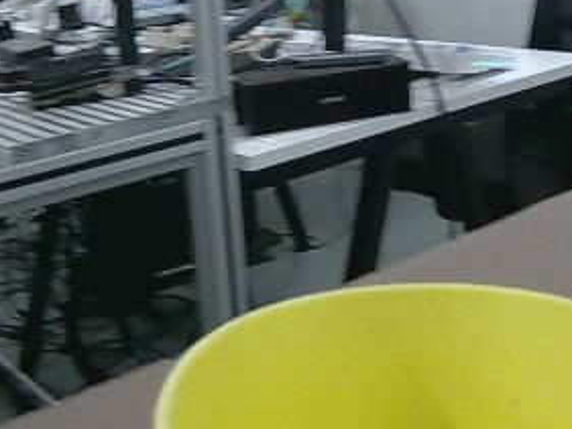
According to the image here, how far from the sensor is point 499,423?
151 millimetres

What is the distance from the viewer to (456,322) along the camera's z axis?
150mm

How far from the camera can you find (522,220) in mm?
644

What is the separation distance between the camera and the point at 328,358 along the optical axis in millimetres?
150

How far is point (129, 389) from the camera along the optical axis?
0.43m

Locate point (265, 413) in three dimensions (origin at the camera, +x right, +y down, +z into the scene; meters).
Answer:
(-0.003, 0.030, 0.145)

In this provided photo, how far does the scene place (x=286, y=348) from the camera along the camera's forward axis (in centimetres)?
14.6

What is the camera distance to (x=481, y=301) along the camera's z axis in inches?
5.86

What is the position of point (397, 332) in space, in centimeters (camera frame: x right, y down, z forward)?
(1.8, 1.9, 15.2)

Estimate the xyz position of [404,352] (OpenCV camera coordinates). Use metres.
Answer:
(0.019, 0.022, 0.153)

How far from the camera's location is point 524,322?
14.6cm

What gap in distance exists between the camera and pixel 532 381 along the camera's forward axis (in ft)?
0.48
